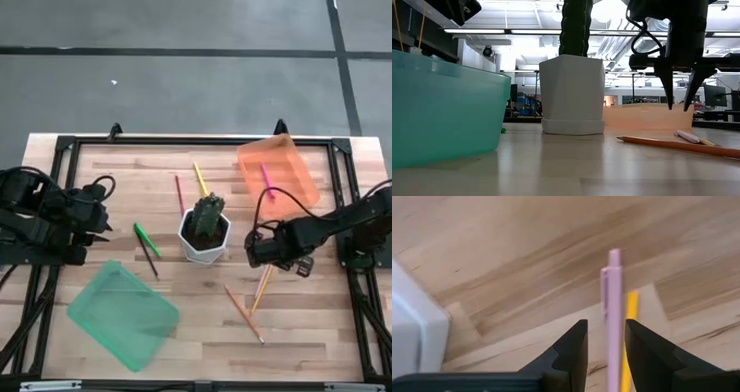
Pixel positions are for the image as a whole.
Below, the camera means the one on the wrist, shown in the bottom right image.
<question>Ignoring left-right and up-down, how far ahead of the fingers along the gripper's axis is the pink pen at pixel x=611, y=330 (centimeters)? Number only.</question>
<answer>4.1</answer>
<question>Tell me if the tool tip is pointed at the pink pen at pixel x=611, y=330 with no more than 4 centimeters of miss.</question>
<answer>yes</answer>
